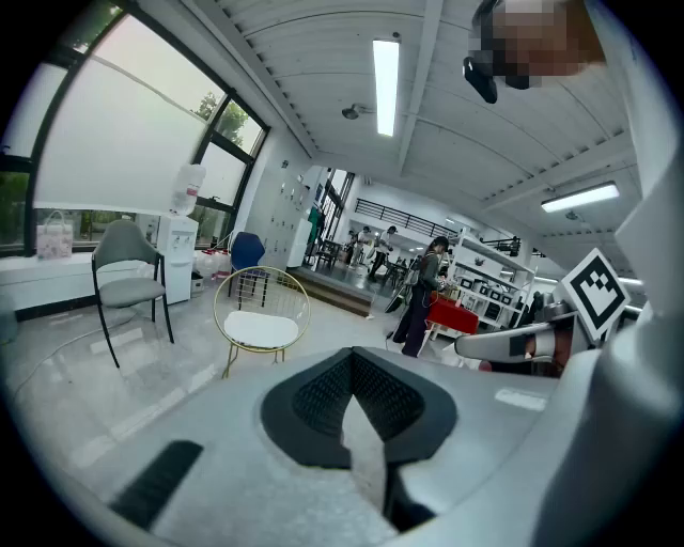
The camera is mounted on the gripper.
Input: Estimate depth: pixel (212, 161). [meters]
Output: 1.46
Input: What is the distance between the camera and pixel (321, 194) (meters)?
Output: 4.06
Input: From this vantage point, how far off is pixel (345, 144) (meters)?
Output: 2.52
